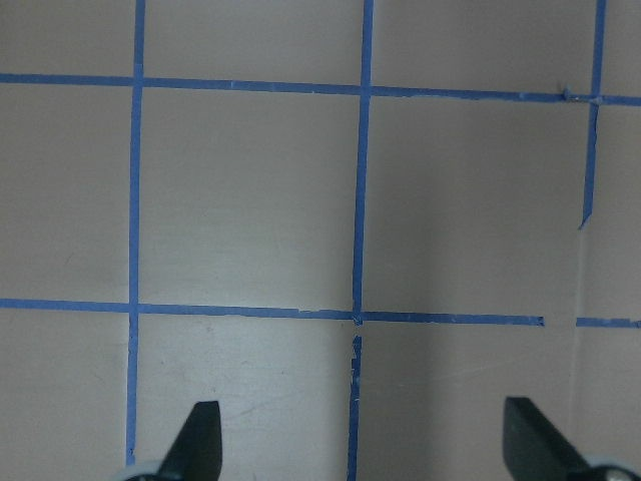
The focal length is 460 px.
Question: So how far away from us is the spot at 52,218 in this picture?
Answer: 493 mm

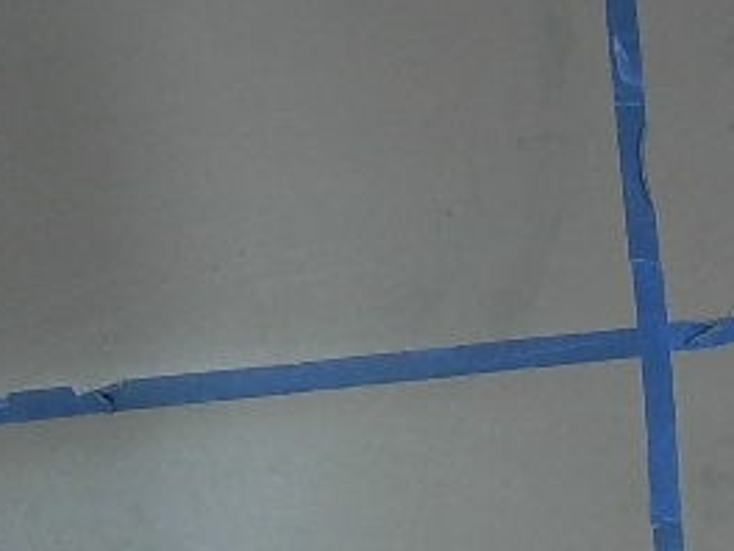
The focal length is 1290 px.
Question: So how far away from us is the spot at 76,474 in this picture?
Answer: 436 mm

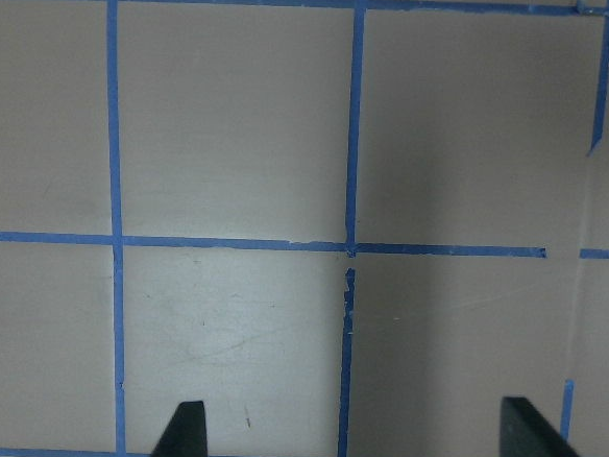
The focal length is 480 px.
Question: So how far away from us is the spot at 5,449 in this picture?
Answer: 529 mm

